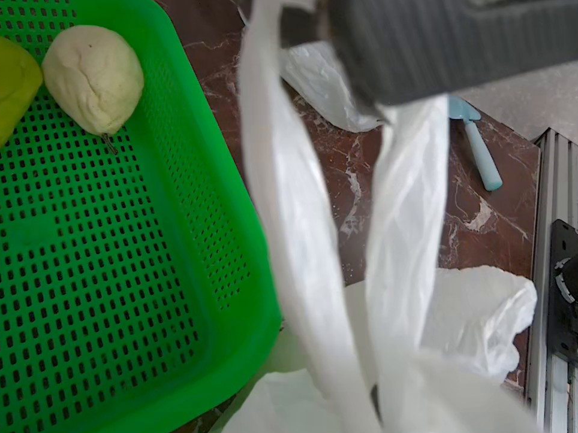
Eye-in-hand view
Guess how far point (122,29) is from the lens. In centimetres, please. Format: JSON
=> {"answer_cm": 43.5}
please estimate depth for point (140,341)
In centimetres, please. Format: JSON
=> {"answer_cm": 36.5}
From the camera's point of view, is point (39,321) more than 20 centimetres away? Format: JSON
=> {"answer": true}
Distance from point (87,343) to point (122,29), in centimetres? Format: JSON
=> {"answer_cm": 26.8}
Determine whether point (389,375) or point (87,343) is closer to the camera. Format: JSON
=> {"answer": "point (389,375)"}
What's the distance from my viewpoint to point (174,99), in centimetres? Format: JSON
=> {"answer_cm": 39.5}
